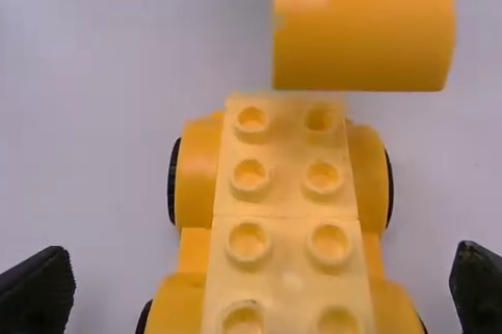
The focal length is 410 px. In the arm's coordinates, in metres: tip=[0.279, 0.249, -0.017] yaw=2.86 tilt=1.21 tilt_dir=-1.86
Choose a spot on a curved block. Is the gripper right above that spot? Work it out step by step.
Curved block: at (362, 20)
Where the gripper would land: (261, 267)
Offset right in the picture: about 0.015 m
Offset up in the picture: about 0.020 m
Picture right, in the arm's axes = (cos(yaw), sin(yaw)) = (cos(2.86), sin(2.86)) = (-0.961, 0.278)
Picture up, in the arm's axes = (-sin(yaw), cos(yaw)) = (-0.278, -0.961)
Move = offset right * picture right + offset up * picture up = 0.015 * (-0.961, 0.278) + 0.020 * (-0.278, -0.961) = (-0.020, -0.015) m
New position = tip + move = (0.279, 0.249) + (-0.020, -0.015) = (0.259, 0.234) m
Length of the move = sqrt((-0.020)^2 + (-0.015)^2) = 0.025 m
Lined up (within 0.02 m)? 0.025 >= 0.02, so no
